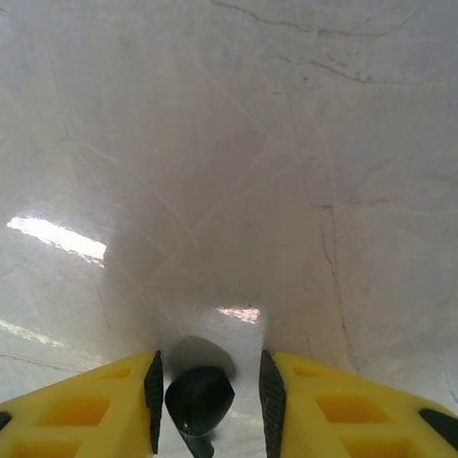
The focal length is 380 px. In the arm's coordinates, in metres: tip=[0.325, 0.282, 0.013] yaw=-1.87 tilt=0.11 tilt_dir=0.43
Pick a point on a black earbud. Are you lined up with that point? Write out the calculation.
Black earbud: pixel (197, 401)
Going straight down, the gripper lands at: (211, 371)
Error right in the image ≈ -0.003 m
Error up in the image ≈ -0.002 m
Image right, in the arm's axes = (cos(yaw), sin(yaw)) = (cos(-1.87), sin(-1.87)) = (-0.295, -0.956)
Image up, in the arm's axes = (-sin(yaw), cos(yaw)) = (0.956, -0.295)
Move = error right × image right + error up × image up = -0.003 × (-0.295, -0.956) + (-0.002) × (0.956, -0.295) = (-0.001, 0.003) m
New position = tip + move = (0.325, 0.282) + (-0.001, 0.003) = (0.324, 0.285) m
Distance to move = √((-0.001)² + 0.003²) = 0.003 m
Lined up (within 0.02 m)? 0.003 < 0.02, so yes
